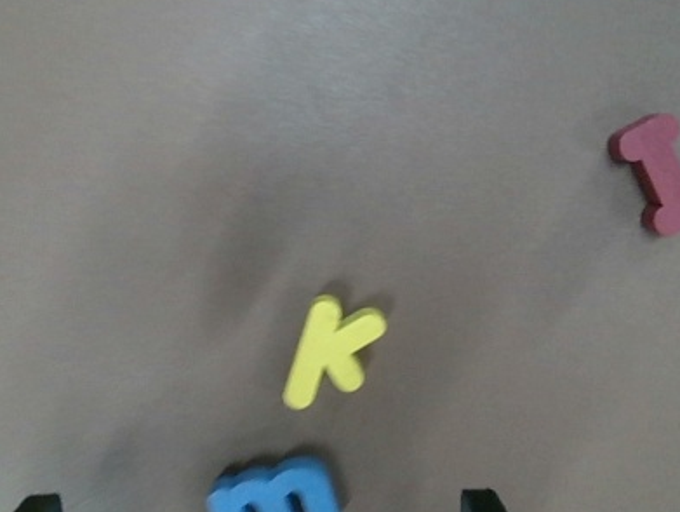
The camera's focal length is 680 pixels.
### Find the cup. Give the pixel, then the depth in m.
cup not found

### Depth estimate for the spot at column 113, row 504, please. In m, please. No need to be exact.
0.21

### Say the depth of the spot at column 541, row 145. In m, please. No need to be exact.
0.20

